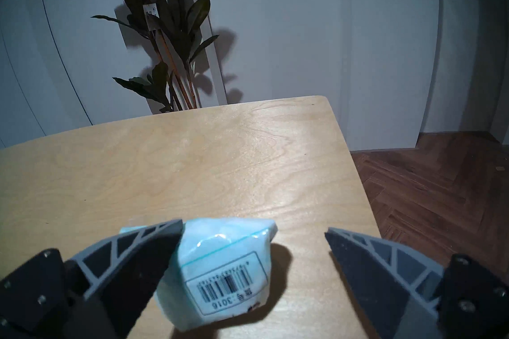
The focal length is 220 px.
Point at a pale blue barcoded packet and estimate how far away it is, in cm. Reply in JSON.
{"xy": [222, 268], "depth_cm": 9.6}
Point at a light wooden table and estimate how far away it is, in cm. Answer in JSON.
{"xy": [188, 157], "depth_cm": 25.6}
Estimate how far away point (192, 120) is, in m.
0.341
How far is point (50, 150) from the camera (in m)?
0.374
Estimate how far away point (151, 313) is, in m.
0.121
